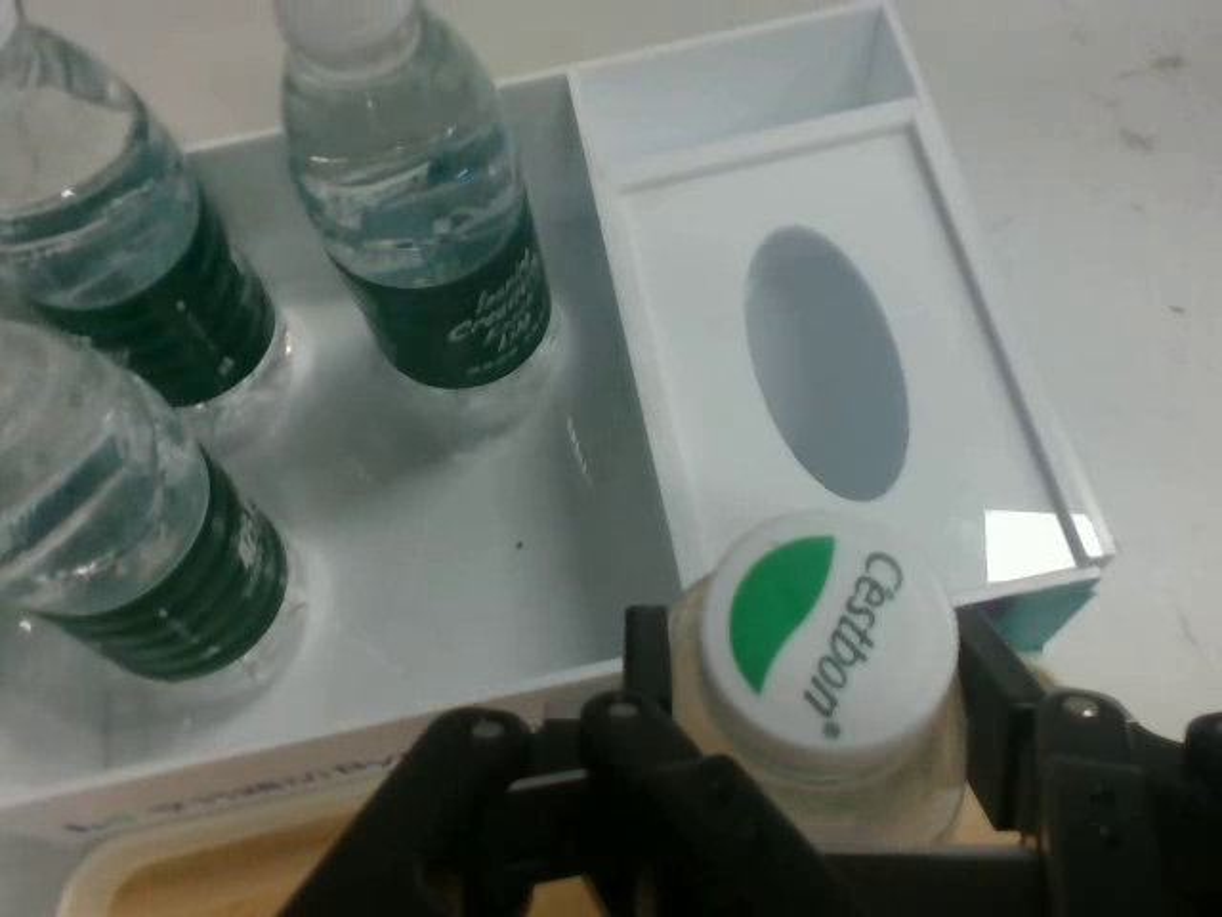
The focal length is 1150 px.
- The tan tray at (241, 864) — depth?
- ~349 mm.
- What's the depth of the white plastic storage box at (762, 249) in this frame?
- ~339 mm.
